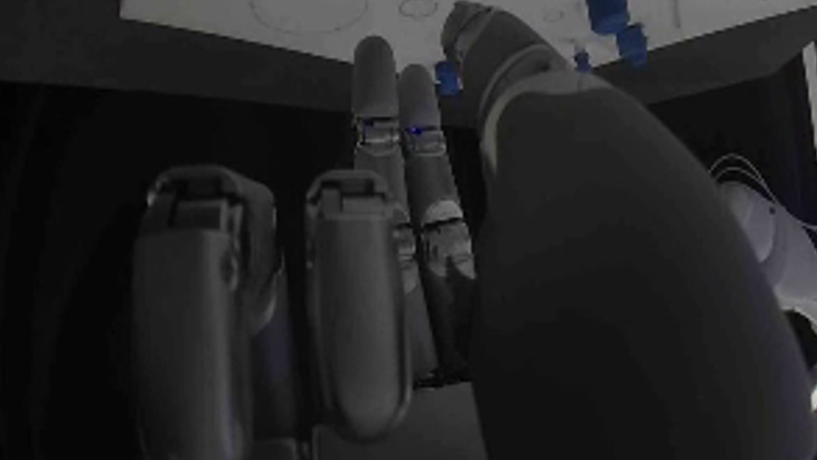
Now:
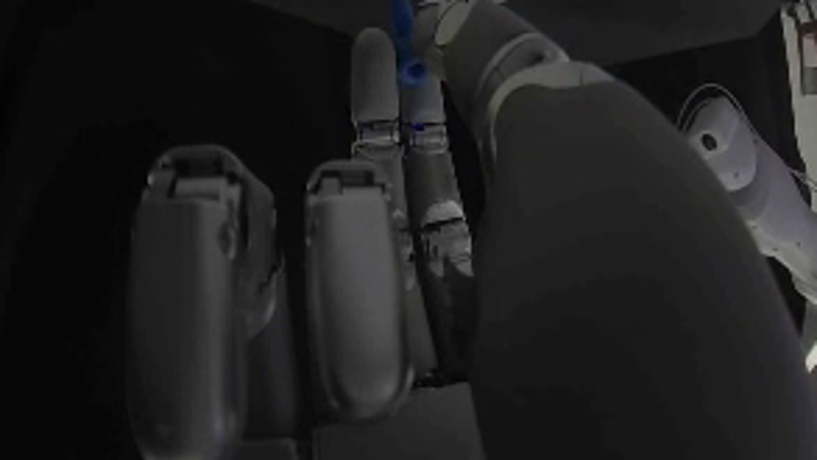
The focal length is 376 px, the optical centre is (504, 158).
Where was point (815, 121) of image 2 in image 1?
out of view
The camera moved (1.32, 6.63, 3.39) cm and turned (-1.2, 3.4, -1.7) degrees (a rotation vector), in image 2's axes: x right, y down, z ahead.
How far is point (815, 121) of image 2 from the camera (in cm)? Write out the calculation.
Match in image 1: out of view, so can't triangulate
Depth by eye ≈ 270.1 cm
